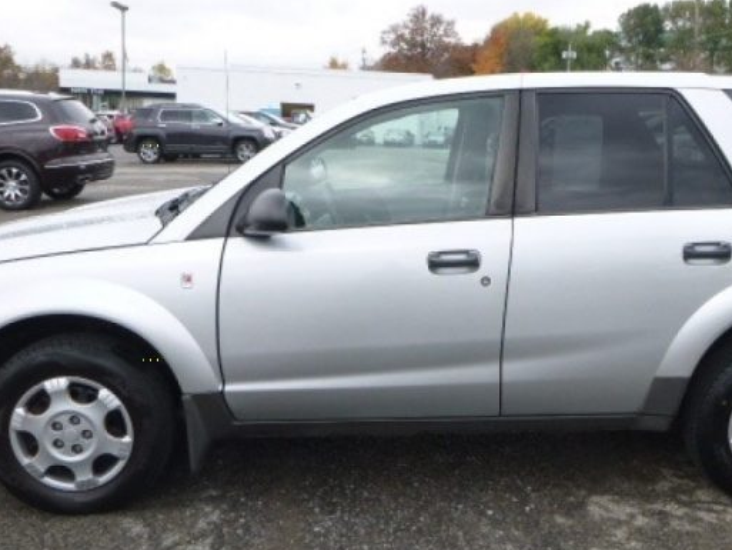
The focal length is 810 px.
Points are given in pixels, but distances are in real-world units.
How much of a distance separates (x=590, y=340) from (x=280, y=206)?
50.7 inches

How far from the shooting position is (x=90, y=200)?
13947 millimetres

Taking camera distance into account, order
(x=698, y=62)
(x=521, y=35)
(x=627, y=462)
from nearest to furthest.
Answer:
(x=627, y=462), (x=698, y=62), (x=521, y=35)

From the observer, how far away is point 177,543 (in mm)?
3068

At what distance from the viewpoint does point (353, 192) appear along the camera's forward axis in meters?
3.22

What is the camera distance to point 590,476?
3.52m

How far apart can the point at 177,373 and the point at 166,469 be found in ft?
2.48

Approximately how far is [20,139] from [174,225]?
10.1 m

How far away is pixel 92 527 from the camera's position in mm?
3204

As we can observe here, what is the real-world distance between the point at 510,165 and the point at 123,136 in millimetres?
25615

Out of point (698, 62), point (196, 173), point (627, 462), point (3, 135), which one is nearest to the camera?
point (627, 462)

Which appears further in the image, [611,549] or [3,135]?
[3,135]

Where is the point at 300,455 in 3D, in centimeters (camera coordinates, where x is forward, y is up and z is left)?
(380, -84, 30)

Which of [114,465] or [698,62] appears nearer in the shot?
[114,465]

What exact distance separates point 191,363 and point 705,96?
2313mm

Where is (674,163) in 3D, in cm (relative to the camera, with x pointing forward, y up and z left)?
(316, 45, -123)

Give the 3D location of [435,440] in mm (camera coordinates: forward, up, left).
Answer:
(3960, -816, -346)

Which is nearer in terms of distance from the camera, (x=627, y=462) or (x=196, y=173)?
(x=627, y=462)

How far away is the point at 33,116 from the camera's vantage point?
12.3 m

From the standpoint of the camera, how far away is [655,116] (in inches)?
127

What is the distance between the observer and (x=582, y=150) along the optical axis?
3196mm

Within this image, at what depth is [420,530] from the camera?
10.2ft

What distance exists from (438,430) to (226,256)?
109 centimetres
